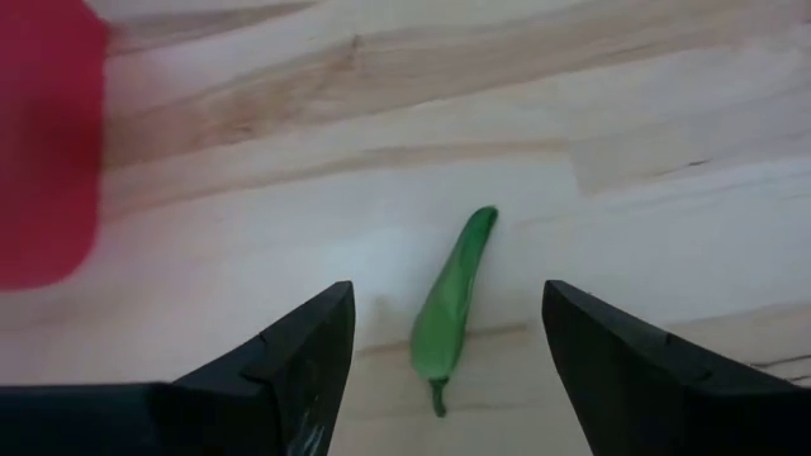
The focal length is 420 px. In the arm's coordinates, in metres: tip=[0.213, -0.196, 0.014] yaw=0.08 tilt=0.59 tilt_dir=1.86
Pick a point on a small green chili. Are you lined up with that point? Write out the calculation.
Small green chili: at (463, 259)
Going straight down, the gripper lands at: (452, 302)
Gap right in the image ~ 0.004 m
Gap up in the image ~ 0.013 m
Image right, in the arm's axes = (cos(yaw), sin(yaw)) = (cos(0.08), sin(0.08)) = (0.997, 0.080)
Image up, in the arm's axes = (-sin(yaw), cos(yaw)) = (-0.080, 0.997)
Move = gap right * image right + gap up * image up = 0.004 * (0.997, 0.080) + 0.013 * (-0.080, 0.997) = (0.003, 0.013) m
Target = tip + move = (0.213, -0.196) + (0.003, 0.013) = (0.216, -0.183) m
Length of the move = sqrt(0.003**2 + 0.013**2) = 0.013 m
Lined up (within 0.02 m)? 0.013 < 0.02, so yes
